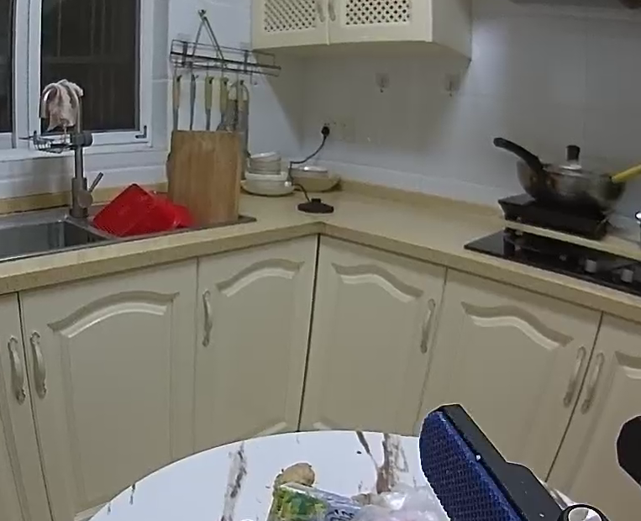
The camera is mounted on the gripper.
Q1. Find the distance between the spot at pixel x=540, y=356 and the camera. Roughly is fine.
A1. 1.2 m

Q2. Check: the spot at pixel x=619, y=8 nearer than 2 m to camera? (yes/no)
A2. yes

Q3. The spot at pixel x=495, y=131 to the spot at pixel x=619, y=8, how far? Roughly is fine.
A3. 0.6 m

